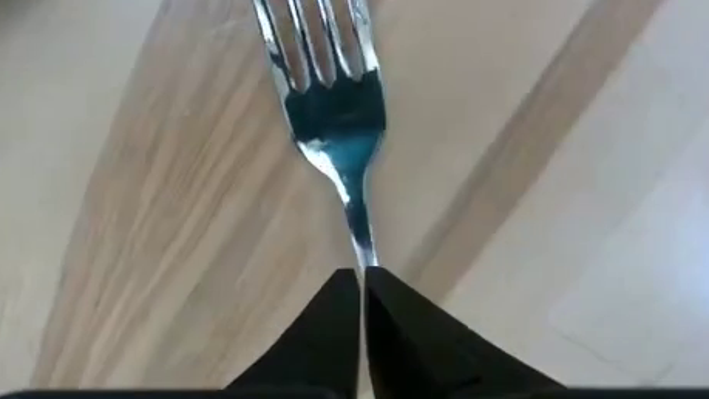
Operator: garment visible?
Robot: No.
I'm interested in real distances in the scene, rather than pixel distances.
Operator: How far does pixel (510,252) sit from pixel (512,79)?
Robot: 4.4 centimetres.
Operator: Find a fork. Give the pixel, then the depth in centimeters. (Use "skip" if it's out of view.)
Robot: (323,75), 11.5 centimetres
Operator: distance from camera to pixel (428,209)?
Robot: 12.8 centimetres.
